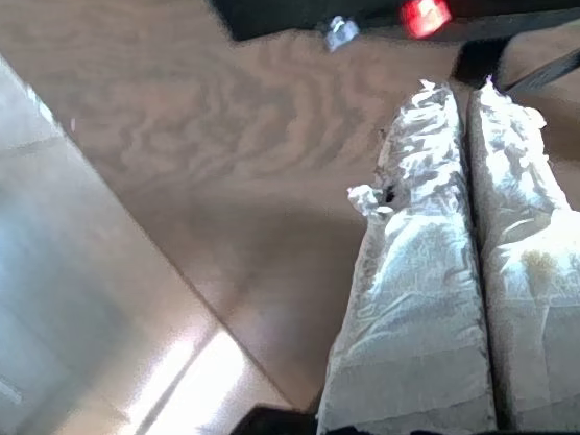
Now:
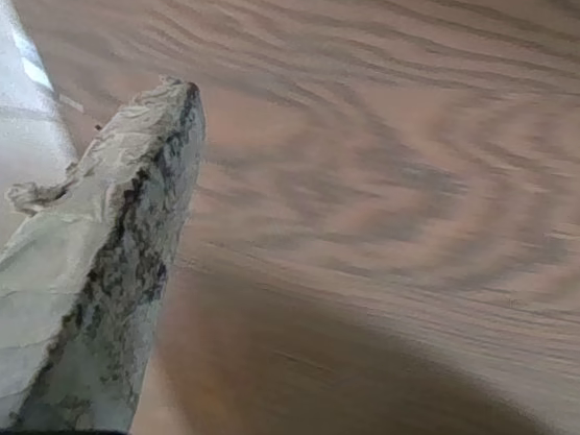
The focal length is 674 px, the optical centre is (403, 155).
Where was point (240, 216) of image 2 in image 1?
[195, 161]
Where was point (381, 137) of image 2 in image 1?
[242, 77]
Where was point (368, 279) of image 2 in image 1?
[282, 175]
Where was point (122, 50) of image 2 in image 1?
[84, 75]
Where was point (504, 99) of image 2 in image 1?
hidden
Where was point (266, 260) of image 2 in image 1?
[222, 186]
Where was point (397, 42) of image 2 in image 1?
hidden
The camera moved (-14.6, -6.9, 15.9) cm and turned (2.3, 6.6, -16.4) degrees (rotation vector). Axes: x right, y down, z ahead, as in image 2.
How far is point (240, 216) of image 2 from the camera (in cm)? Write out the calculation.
In image 1: (195, 161)
Lens distortion: small
With the camera's turn undone = (195, 161) rotated by (-2.3, -6.6, 16.4) degrees = (111, 116)
Disparity in x = 111 - 240 = -129 px
Pixels from centre = 111 - 403 = -292 px
Depth = (focal length * move right - pixels from centre * move ahead) / disparity = (674 * (-14.6) - (-292) * 15.9) / (-129) = (-9840.4 - (-4642.8)) / (-129) = -5197.6 / (-129) = 40.3 cm
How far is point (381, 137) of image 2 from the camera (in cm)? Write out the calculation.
In image 1: (242, 77)
Lens distortion: small
With the camera's turn undone = (242, 77) rotated by (-2.3, -6.6, 16.4) degrees = (185, 47)
Disparity in x = 185 - 381 = -196 px
Pixels from centre = 185 - 403 = -218 px
Depth = (focal length * move right - pixels from centre * move ahead) / disparity = (674 * (-14.6) - (-218) * 15.9) / (-196) = (-9840.4 - (-3466.2)) / (-196) = -6374.2 / (-196) = 32.5 cm
